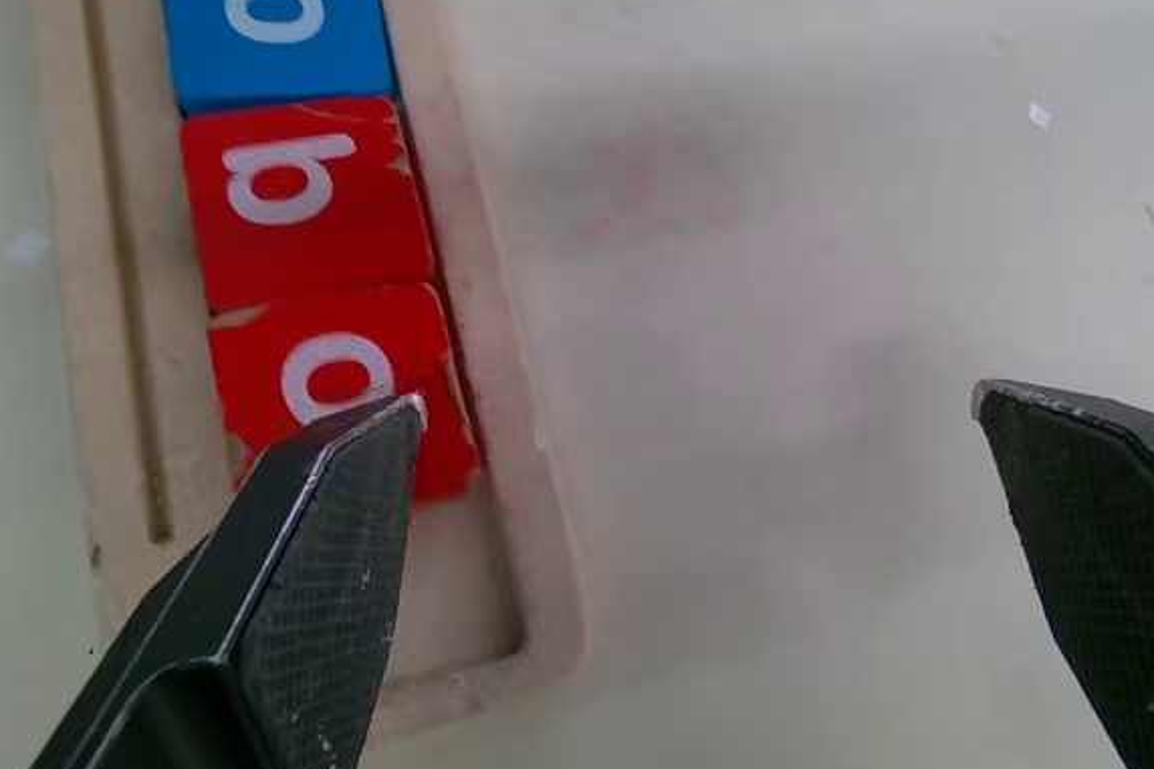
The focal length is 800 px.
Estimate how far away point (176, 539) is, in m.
0.101
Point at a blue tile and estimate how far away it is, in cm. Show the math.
Pixel: (275, 21)
Endpoints: (168, 22), (377, 3)
Size in the image = sqrt((377 - 168)^2 + (22 - 3)^2) = 210 px
Actual size ≈ 3.0 cm
Distance = focal length * actual size / size in the image = 800 * 3.0 / 210 = 11.4 cm
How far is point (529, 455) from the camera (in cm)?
11.4
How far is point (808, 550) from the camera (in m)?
0.121
